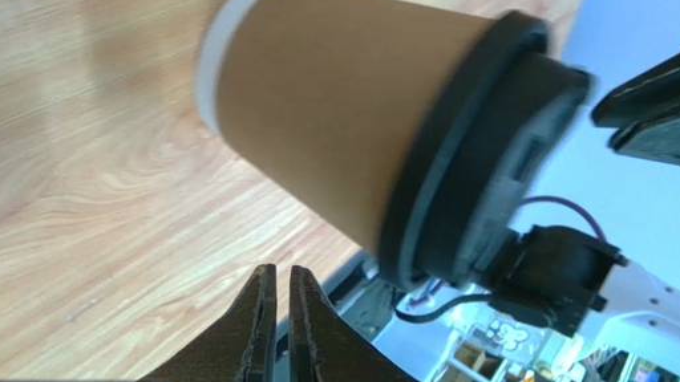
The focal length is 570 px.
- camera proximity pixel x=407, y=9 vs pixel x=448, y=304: Pixel x=407, y=9.
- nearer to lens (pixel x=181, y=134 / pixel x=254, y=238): Pixel x=181, y=134.
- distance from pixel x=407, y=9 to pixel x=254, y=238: 14.3cm.
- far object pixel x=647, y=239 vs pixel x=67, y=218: Pixel x=647, y=239.
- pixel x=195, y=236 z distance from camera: 23.5cm.
